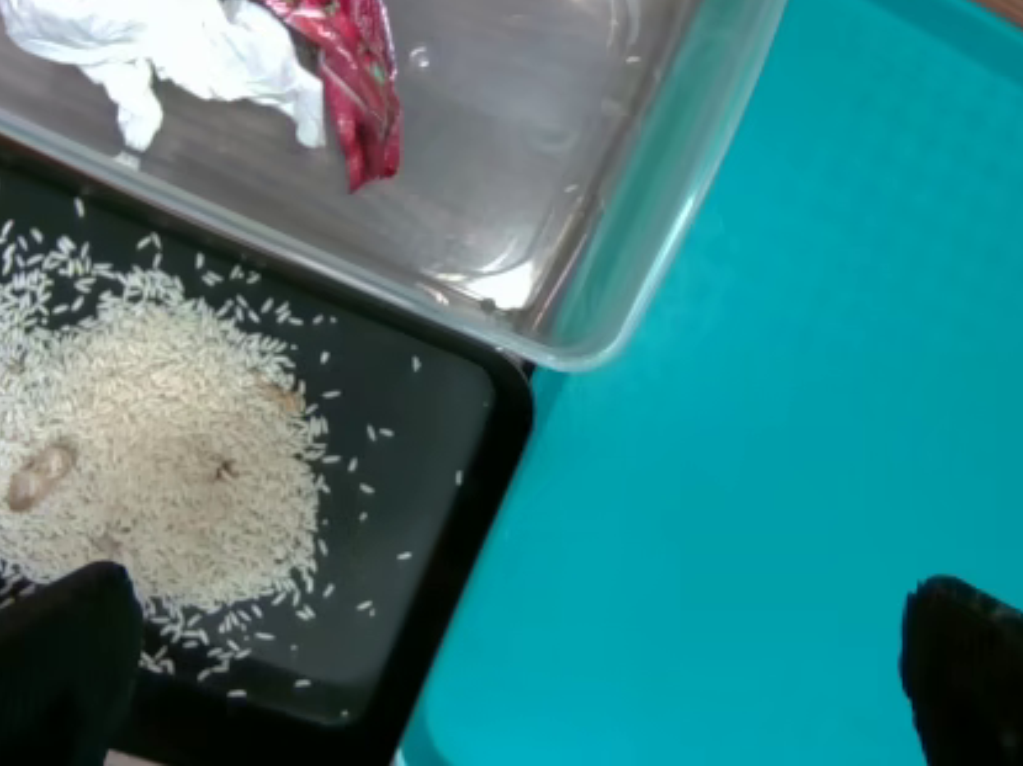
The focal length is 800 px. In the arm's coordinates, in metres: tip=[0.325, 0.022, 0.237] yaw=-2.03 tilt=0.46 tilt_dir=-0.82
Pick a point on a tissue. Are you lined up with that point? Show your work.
Tissue: at (131, 3)
Where the gripper would land: (425, 387)
Gap right in the picture ≈ -0.102 m
Gap up in the picture ≈ 0.137 m
Picture right, in the arm's axes = (cos(yaw), sin(yaw)) = (cos(-2.03), sin(-2.03)) = (-0.443, -0.896)
Picture up, in the arm's axes = (-sin(yaw), cos(yaw)) = (0.896, -0.443)
Move = gap right × picture right + gap up × picture up = -0.102 × (-0.443, -0.896) + 0.137 × (0.896, -0.443) = (0.168, 0.031) m
New position = tip + move = (0.325, 0.022) + (0.168, 0.031) = (0.493, 0.053) m
Length of the move = √(0.168² + 0.031²) = 0.171 m
Lined up (within 0.02 m)? 0.171 ≥ 0.02, so no
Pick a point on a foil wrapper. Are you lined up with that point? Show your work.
Foil wrapper: at (314, 3)
Where the gripper would land: (425, 387)
Gap right in the picture ≈ -0.042 m
Gap up in the picture ≈ 0.142 m
Picture right, in the arm's axes = (cos(yaw), sin(yaw)) = (cos(-2.03), sin(-2.03)) = (-0.443, -0.896)
Picture up, in the arm's axes = (-sin(yaw), cos(yaw)) = (0.896, -0.443)
Move = gap right × picture right + gap up × picture up = -0.042 × (-0.443, -0.896) + 0.142 × (0.896, -0.443) = (0.146, -0.025) m
New position = tip + move = (0.325, 0.022) + (0.146, -0.025) = (0.471, -0.003) m
Length of the move = √(0.146² + (-0.025)²) = 0.148 m
Lined up (within 0.02 m)? 0.148 ≥ 0.02, so no
